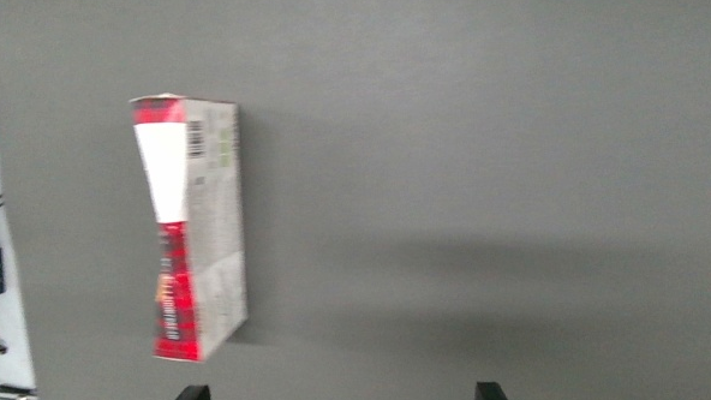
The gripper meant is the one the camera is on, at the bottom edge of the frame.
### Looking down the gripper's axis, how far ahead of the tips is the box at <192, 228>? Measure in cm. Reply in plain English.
Along where the gripper points, the separation between its tips and the box at <192, 228> is 22.1 cm.

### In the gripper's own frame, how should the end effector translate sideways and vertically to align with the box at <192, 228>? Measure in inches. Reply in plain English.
In the end effector's frame, pointing the fingers straight at the box at <192, 228> calls for a shift of 5.3 in to the left and 1.0 in up.

